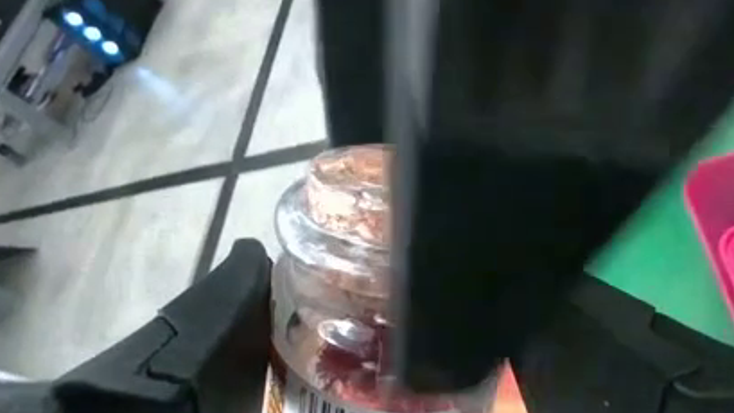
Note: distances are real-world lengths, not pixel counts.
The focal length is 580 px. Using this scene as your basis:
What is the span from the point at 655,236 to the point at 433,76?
1.230 ft

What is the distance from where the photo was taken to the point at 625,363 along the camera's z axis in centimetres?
6.7

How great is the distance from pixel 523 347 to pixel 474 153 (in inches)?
1.51

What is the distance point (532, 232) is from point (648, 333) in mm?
18

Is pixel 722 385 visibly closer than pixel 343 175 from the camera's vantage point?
Yes

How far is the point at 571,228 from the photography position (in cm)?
7.1

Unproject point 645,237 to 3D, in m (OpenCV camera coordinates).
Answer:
(0.180, 0.020, 0.389)

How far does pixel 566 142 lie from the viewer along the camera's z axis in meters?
0.063

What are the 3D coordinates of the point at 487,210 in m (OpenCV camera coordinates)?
(0.014, 0.000, 0.068)

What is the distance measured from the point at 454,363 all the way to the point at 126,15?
4.157 metres

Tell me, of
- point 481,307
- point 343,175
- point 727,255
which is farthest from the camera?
point 727,255

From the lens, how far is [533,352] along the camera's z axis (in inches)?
3.49

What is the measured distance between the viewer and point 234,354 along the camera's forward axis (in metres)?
0.072

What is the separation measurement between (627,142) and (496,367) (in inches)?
1.69

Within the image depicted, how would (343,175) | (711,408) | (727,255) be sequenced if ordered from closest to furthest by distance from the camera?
(711,408), (343,175), (727,255)

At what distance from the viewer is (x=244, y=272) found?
3.46 inches

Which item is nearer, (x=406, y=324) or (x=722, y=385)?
(x=722, y=385)

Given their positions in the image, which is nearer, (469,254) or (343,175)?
(469,254)

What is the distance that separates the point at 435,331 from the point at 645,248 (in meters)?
0.347

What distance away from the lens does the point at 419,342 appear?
84 mm

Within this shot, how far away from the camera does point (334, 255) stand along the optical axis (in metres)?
0.093

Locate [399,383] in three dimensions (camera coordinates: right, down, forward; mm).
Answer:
(5, 27, 92)

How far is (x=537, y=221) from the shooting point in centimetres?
7.0
